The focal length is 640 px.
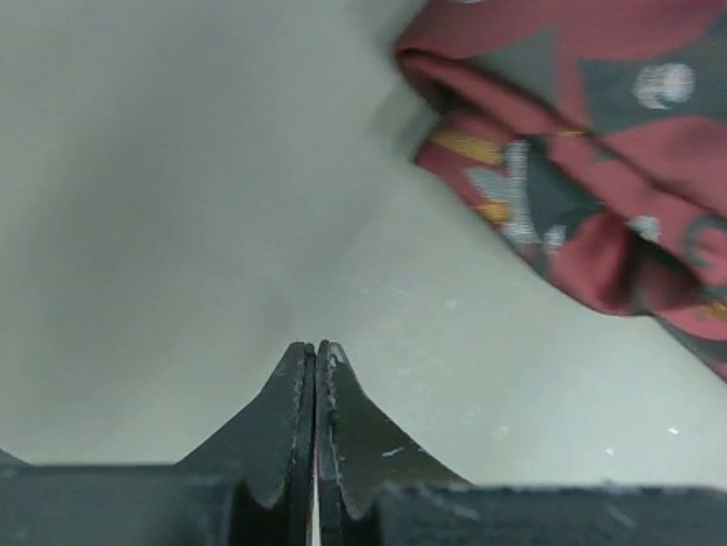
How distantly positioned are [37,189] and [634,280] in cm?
14.1

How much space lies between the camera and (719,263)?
0.448ft

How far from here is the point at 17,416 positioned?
0.152 meters

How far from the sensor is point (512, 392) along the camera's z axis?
0.629ft

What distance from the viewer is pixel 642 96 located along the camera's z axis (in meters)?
0.124

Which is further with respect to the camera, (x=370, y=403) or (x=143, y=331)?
(x=143, y=331)

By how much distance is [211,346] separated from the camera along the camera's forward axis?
16.2 centimetres

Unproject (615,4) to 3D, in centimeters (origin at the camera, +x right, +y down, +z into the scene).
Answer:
(4.7, -5.0, 12.4)

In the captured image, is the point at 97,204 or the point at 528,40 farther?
the point at 97,204

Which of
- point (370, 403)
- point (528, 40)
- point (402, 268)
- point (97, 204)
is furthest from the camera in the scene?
point (402, 268)

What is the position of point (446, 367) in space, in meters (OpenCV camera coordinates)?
(0.023, 0.027, 0.184)

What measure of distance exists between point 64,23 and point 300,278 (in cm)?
8.1

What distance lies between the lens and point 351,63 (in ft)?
0.516

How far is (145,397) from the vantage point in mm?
160

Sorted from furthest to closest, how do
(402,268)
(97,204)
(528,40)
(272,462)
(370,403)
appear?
(402,268), (97,204), (528,40), (370,403), (272,462)

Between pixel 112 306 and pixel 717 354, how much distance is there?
0.573ft

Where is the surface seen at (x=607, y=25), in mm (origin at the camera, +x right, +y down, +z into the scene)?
(46, -46, 124)

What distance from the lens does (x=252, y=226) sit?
159mm

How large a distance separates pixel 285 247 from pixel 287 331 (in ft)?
0.073

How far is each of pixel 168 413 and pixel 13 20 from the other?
0.100 metres

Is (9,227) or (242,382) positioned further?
(242,382)

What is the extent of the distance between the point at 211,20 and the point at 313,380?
0.087 metres

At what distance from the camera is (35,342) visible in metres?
0.149
